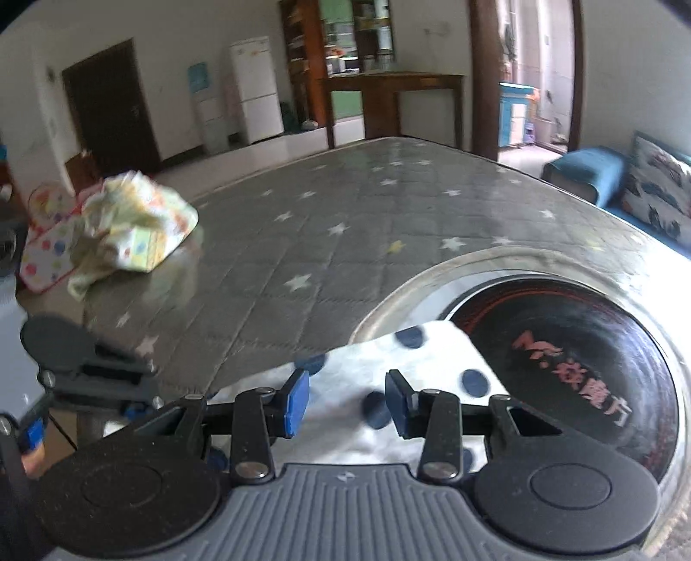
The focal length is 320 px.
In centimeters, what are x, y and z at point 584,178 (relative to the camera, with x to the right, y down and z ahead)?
(85.2, -44.2, 85.2)

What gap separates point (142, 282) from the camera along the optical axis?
0.333 m

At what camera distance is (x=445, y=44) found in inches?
67.31

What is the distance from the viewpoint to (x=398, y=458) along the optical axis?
0.145 metres

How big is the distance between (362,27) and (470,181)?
9.978 feet

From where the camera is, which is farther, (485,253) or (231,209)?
(231,209)

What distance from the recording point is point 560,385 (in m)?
0.186

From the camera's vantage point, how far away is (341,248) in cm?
33.3

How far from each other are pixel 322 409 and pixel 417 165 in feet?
1.562

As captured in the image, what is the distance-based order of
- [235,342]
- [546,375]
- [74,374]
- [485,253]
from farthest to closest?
[485,253] → [235,342] → [546,375] → [74,374]

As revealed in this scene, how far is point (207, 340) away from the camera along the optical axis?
25.4 centimetres

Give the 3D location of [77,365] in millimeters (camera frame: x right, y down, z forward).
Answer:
(-142, 34, 123)

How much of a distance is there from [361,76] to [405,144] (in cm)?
163.4

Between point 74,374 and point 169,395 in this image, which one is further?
point 169,395

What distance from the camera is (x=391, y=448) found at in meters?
0.149

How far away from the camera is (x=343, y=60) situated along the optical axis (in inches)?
135.68

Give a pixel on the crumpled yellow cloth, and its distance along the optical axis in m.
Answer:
[129,224], 0.333 m

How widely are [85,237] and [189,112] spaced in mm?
4019
